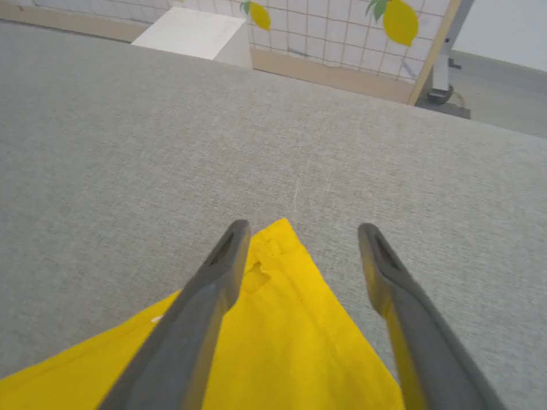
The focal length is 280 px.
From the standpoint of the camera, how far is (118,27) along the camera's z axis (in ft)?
2.939

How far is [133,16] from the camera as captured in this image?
84.3cm

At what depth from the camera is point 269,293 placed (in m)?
0.148

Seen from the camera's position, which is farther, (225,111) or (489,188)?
(225,111)

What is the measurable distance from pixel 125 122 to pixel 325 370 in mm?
221

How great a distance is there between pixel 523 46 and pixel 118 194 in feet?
3.255

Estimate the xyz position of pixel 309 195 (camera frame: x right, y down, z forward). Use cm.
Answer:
(2.4, -0.6, 18.5)

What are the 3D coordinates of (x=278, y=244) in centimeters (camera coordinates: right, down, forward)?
(0.3, 2.3, 16.1)

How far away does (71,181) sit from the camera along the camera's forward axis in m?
0.195

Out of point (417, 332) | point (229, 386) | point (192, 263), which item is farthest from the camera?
point (192, 263)

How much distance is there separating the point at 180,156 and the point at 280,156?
0.235 feet

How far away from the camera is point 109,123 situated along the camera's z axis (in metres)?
0.225

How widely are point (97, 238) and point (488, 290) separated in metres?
0.229

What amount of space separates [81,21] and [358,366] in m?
1.244

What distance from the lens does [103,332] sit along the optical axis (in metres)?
0.146

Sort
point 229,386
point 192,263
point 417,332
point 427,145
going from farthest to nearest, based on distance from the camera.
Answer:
point 427,145 > point 192,263 > point 229,386 > point 417,332

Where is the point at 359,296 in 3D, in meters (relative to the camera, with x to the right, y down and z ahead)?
(0.047, 0.050, 0.150)

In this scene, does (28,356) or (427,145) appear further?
(427,145)

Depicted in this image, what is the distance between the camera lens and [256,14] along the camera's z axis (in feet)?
2.290

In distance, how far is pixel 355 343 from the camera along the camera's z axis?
0.446 feet

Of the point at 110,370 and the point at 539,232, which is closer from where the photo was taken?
the point at 110,370

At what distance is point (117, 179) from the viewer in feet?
0.639

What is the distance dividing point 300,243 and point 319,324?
0.146ft
